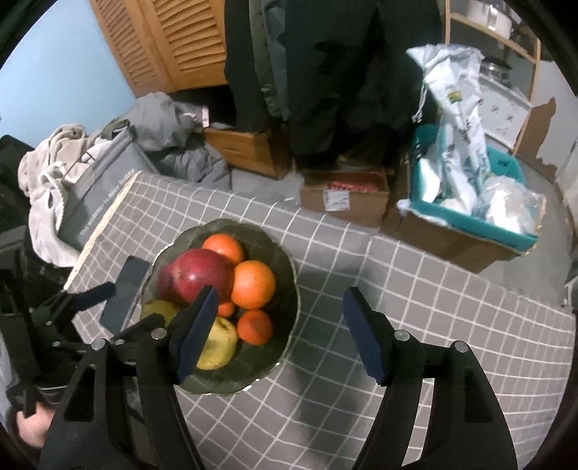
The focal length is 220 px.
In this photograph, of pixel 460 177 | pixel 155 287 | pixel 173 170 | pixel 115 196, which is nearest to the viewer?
pixel 155 287

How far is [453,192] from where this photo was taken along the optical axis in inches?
14.13

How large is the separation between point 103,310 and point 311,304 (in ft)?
1.312

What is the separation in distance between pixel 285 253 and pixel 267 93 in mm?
401

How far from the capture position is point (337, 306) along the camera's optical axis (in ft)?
0.842

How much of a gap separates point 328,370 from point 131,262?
0.396 metres

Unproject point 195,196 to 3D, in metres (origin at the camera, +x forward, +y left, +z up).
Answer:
(0.398, 0.159, 0.071)

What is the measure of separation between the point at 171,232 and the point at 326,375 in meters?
0.357

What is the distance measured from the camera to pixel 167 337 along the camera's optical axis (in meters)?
0.071

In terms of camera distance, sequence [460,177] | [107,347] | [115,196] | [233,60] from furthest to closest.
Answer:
[115,196]
[233,60]
[460,177]
[107,347]

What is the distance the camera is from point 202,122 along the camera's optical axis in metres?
0.813

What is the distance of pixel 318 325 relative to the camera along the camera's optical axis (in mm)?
253

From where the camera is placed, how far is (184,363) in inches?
2.60

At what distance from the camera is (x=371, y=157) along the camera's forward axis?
72.0cm

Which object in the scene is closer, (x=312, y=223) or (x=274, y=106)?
(x=312, y=223)

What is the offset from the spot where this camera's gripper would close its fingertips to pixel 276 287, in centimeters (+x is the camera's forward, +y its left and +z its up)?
(14.8, 0.5, -3.2)

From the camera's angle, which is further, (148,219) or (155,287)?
(148,219)

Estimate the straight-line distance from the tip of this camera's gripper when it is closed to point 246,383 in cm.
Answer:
14.8

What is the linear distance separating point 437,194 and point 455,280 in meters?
0.227

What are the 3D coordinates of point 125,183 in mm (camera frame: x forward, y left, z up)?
(477, 407, 132)

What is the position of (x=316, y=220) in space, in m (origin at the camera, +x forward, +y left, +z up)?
(0.328, -0.056, 0.020)

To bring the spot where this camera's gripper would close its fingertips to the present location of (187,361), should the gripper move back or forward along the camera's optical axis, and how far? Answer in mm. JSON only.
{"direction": "back", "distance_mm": 61}

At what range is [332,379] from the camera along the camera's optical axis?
213 mm

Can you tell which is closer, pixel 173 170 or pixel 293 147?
pixel 293 147

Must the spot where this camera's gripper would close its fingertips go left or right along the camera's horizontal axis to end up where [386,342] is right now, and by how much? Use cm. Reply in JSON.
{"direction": "right", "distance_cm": 3.9}

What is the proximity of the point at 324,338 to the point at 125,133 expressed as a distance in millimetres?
616

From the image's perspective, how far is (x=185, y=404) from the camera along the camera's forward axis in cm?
22.9
